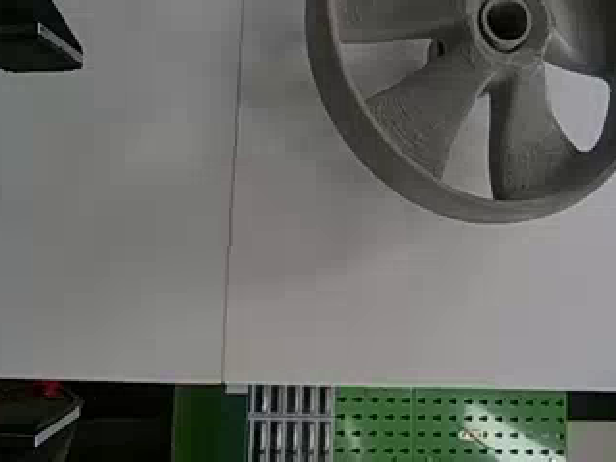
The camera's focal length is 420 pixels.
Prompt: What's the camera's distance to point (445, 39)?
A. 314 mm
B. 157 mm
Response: A

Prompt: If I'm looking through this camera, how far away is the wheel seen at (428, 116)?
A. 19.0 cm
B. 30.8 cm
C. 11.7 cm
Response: B

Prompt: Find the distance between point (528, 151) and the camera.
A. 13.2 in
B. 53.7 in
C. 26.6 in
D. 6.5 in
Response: A

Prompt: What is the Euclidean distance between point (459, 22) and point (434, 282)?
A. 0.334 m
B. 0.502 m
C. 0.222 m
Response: C

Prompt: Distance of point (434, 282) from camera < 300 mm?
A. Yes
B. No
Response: B

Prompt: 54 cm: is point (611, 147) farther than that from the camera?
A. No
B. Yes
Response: A

